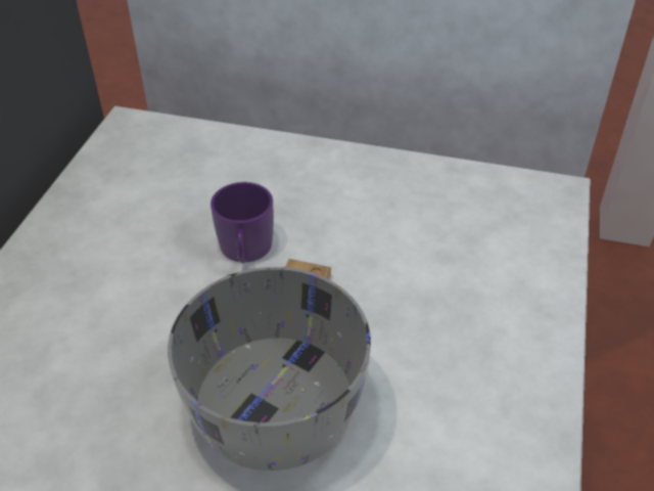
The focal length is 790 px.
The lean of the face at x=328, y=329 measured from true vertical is 10°.
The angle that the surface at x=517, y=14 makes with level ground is 90°.
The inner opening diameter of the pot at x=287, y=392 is 0.231 m.
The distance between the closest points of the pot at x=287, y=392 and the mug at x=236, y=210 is 0.108 m.
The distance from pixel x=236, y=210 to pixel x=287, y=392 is 0.331 m.
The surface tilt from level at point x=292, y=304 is 82°.
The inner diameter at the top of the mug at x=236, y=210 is 0.083 m.
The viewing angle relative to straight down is 46°.
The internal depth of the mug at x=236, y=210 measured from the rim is 0.084 m.
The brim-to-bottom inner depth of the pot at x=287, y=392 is 0.118 m.
